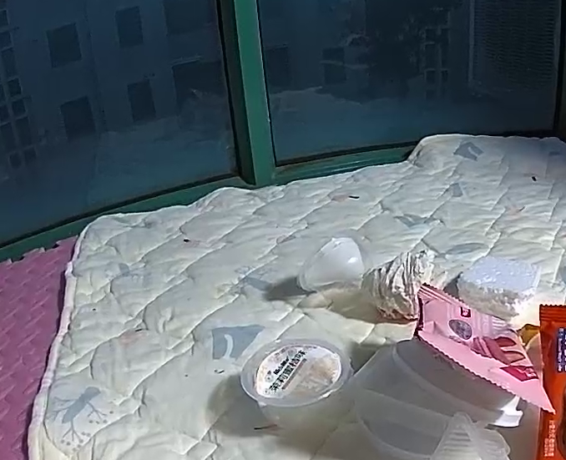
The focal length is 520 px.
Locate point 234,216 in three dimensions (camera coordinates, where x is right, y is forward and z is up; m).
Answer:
(-0.062, 0.662, 0.018)

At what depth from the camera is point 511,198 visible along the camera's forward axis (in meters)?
0.630

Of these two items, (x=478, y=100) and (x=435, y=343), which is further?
(x=478, y=100)

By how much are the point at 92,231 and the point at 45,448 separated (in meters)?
0.406

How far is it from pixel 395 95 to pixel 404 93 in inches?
0.67

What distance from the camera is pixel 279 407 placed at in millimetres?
303

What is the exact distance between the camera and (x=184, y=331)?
43.9 cm

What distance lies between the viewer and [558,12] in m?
0.815

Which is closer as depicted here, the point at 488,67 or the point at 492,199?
the point at 492,199

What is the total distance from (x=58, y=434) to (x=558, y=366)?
12.96 inches

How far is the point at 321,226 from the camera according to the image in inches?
23.73

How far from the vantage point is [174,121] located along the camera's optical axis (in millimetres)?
742

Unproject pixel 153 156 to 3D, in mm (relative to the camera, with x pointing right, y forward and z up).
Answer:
(-193, 753, 116)

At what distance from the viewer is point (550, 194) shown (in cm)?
63.7

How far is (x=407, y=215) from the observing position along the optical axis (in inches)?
23.76

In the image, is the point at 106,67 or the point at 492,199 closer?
the point at 492,199

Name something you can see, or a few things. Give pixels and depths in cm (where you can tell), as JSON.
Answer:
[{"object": "white foam block", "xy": [497, 285], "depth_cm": 39.4}, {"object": "clear tub", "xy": [399, 408]}, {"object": "crumpled paper", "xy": [399, 283], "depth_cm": 39.0}, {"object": "small clear cup", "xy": [332, 260]}, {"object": "lidded cup", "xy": [296, 375], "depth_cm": 32.1}, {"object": "pink wrapper", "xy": [474, 350]}]

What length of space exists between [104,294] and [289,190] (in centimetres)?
30.6
